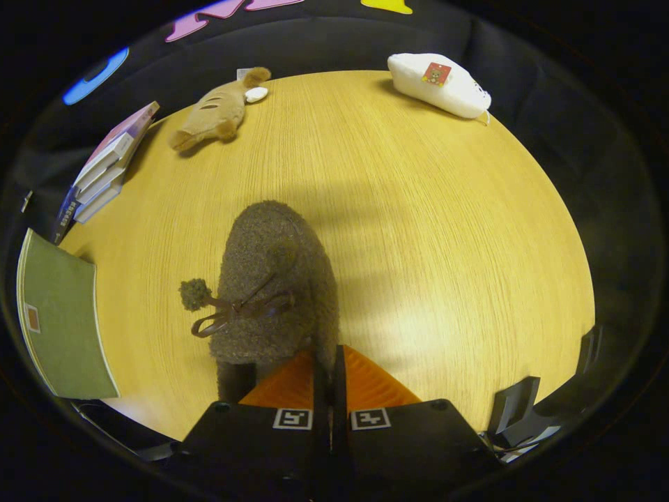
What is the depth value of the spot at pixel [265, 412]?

about 6.1 cm

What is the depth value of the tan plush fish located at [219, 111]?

about 24.9 cm

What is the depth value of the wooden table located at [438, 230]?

about 20.9 cm

